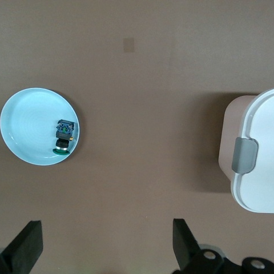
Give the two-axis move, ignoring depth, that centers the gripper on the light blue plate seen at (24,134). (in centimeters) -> 23.0 to the left and 4.2 up
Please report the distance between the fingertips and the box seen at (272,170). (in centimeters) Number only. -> 36.4
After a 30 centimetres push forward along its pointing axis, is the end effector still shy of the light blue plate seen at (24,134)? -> Yes.
